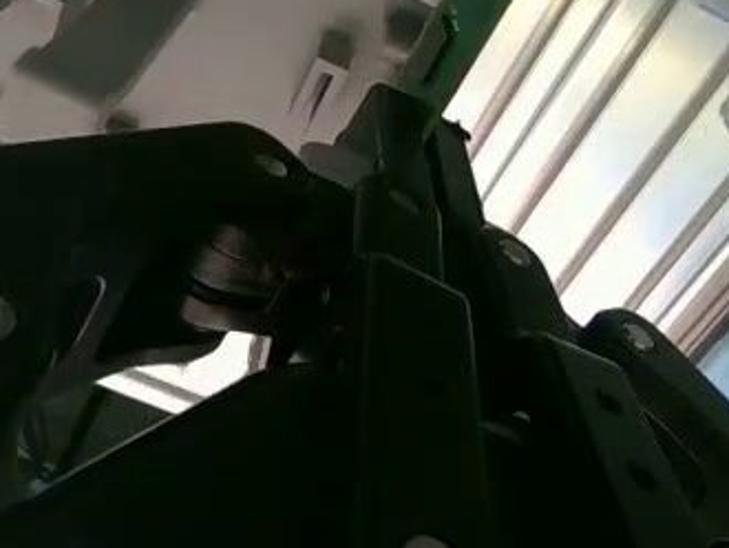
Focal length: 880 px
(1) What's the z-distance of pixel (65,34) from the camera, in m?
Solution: 0.286m
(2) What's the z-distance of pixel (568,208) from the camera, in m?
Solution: 0.432m
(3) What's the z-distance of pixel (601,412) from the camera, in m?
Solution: 0.094m
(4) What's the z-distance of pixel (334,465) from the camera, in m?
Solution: 0.081m
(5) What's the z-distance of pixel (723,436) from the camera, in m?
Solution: 0.110m
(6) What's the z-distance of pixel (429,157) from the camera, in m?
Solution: 0.151m
